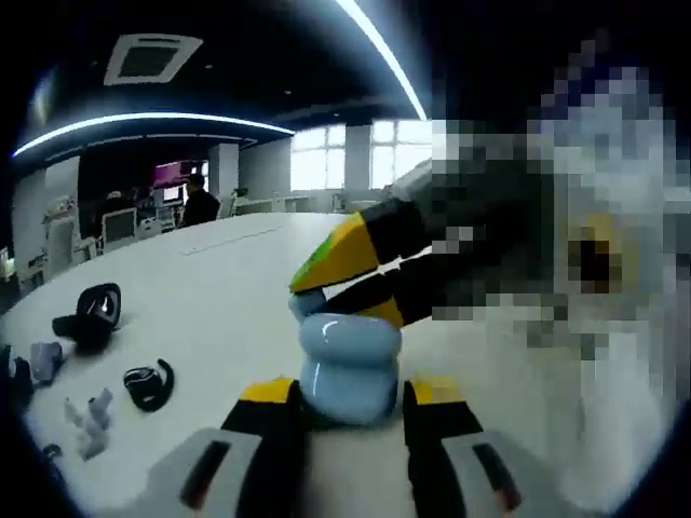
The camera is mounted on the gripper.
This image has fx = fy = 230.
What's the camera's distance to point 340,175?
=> Estimated at 4.5 meters.
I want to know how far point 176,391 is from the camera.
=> Estimated at 0.1 meters.
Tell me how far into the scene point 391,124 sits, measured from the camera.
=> That's 3.8 meters.
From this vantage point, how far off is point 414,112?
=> I'd say 3.5 meters.
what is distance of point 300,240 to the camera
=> Close to 0.5 meters.
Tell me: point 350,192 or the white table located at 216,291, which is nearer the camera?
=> Should be the white table located at 216,291.
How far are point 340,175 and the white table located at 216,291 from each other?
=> The distance is about 4.8 meters.
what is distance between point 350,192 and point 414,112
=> Estimated: 2.2 meters.
